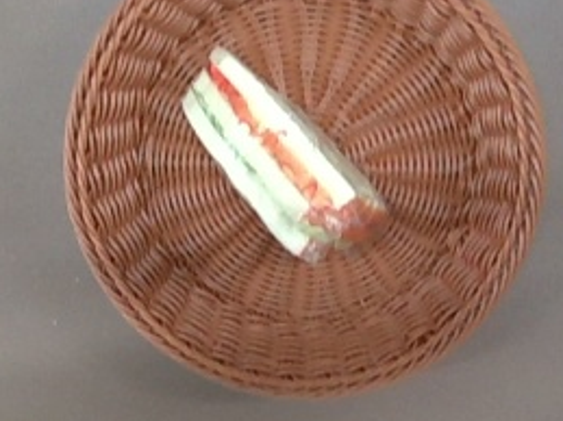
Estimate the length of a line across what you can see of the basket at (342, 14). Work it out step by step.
Real size ≈ 29.1 cm
Edges: (66, 157), (544, 157)
Size in pixels = 544 - 66 = 478 px
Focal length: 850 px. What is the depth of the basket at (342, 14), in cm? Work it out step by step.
Distance from the camera = focal length · real size / size in pixels = 850 · 29.1 / 478 = 51.7 cm
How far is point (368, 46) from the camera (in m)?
0.54
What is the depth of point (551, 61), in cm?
55.4
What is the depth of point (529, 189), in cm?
51.7
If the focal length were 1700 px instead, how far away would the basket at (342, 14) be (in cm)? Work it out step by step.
Distance from the camera = focal length · real size / size in pixels = 1700 · 29.1 / 478 = 103.5 cm
